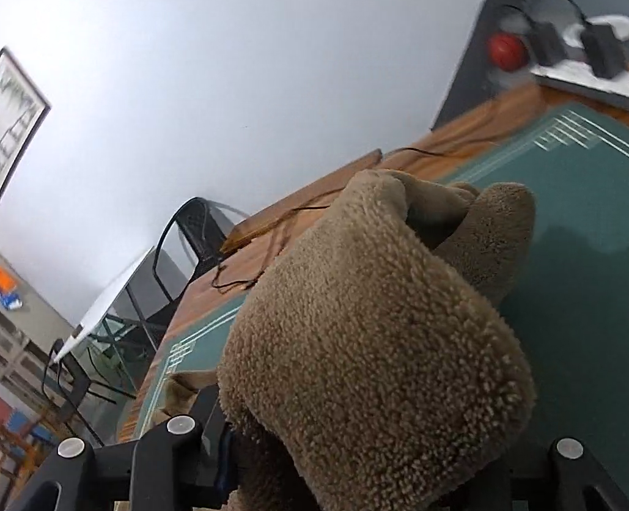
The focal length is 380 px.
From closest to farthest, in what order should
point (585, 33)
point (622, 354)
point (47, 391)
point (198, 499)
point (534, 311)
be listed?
point (198, 499) < point (622, 354) < point (534, 311) < point (585, 33) < point (47, 391)

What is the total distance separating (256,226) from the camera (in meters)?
1.877

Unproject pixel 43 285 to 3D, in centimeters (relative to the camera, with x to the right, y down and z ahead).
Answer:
(-225.5, 24.2, 253.6)

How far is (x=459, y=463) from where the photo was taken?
55 mm

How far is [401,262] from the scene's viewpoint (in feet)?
0.245

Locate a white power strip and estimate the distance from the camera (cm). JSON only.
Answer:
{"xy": [607, 82], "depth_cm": 31.4}

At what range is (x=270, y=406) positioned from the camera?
0.073 metres

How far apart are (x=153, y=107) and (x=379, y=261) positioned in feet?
6.545

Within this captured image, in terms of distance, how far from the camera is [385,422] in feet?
0.204

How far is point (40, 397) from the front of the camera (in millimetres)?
2835

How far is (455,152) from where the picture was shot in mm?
485

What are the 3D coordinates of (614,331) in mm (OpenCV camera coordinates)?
(194, 49, 184)

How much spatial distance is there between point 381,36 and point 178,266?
5.779 ft

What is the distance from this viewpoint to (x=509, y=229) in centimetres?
14.5

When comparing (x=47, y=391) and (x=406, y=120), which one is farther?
(x=47, y=391)

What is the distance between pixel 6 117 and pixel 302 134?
6.730ft

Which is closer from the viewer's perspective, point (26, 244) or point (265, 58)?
point (265, 58)

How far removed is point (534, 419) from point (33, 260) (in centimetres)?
325.4
